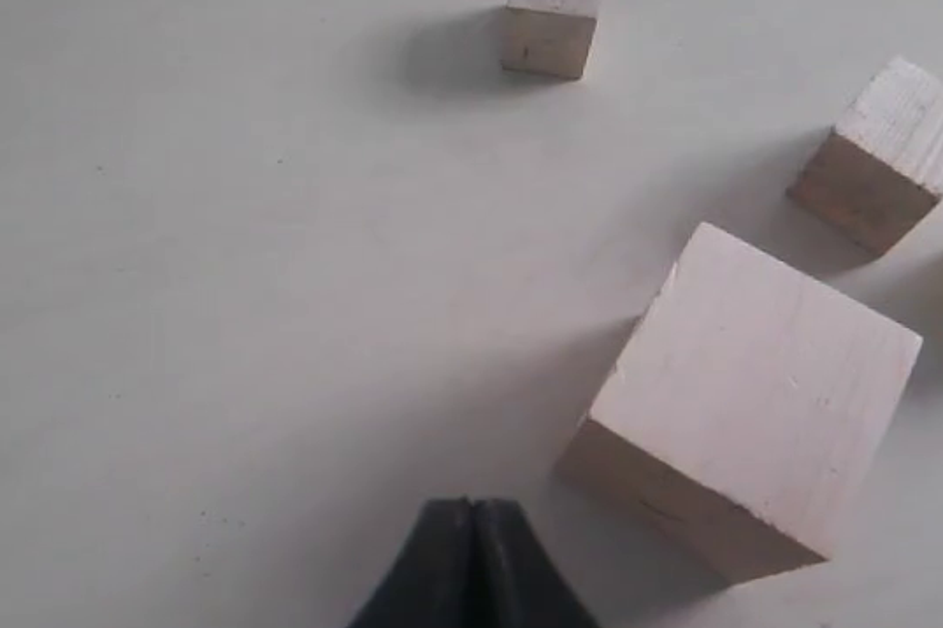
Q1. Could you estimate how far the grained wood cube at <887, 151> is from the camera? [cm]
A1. 33.4

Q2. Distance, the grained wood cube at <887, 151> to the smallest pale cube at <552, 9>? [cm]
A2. 14.5

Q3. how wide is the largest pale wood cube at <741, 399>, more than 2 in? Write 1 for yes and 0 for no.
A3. 1

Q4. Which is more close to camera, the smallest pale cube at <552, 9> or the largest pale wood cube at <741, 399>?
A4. largest pale wood cube

